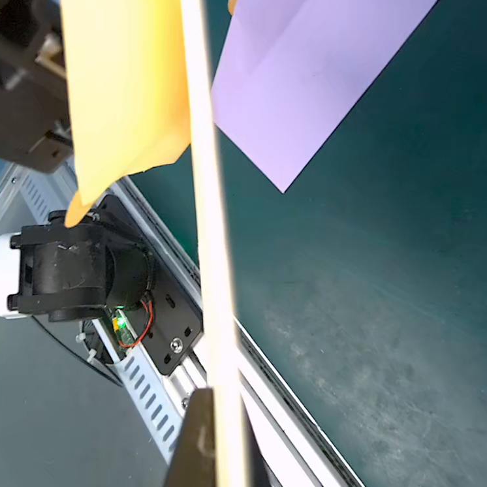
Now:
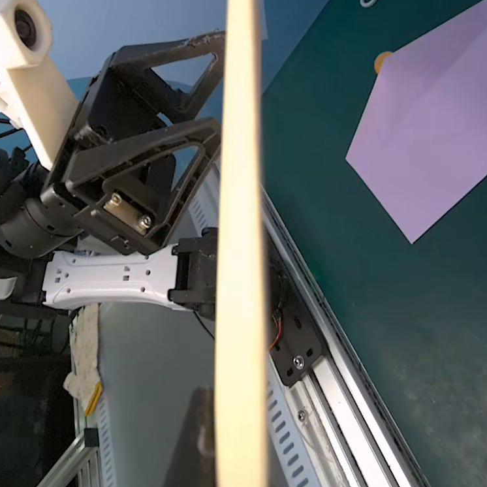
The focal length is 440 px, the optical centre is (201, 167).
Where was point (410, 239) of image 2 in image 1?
[281, 188]
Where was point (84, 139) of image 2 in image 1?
moved
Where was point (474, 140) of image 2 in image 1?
[332, 77]
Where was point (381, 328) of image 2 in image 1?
[261, 287]
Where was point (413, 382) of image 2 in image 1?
[300, 336]
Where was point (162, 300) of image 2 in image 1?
out of view
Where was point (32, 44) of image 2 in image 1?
moved
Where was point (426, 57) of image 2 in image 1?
out of view
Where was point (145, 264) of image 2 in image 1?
out of view
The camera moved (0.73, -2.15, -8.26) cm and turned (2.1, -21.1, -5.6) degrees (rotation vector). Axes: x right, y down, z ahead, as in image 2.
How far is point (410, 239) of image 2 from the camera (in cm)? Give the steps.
Same point in image 1: (281, 188)
Lens distortion: small
Corrected for the turn = (281, 188) rotated by (-2.1, 21.1, 5.6) degrees = (466, 227)
Disparity in x = 466 - 410 = 56 px
Pixels from centre = 466 - 201 = 265 px
Depth = (focal length · move right - pixels from centre · move ahead) / disparity = (440 · 0.73 - 265 · (-8.26)) / 56 = (321.2 - (-2188.9)) / 56 = 2510.1 / 56 = 44.8 cm
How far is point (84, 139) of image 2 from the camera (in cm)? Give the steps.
Same point in image 1: it moved, so can't triangulate
Depth by eye ≈ 23.8 cm
